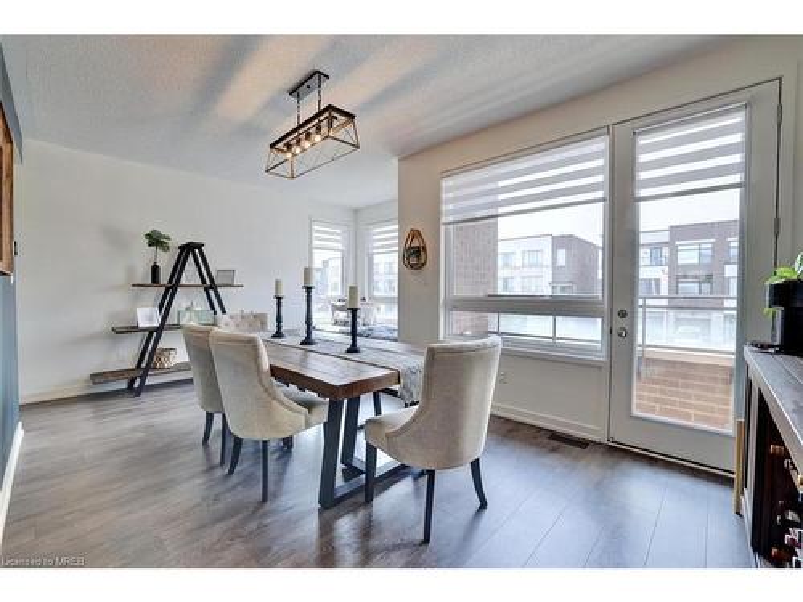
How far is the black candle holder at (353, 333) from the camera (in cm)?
237.5
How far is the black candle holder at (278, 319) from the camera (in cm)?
310.9
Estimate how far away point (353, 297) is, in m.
2.268
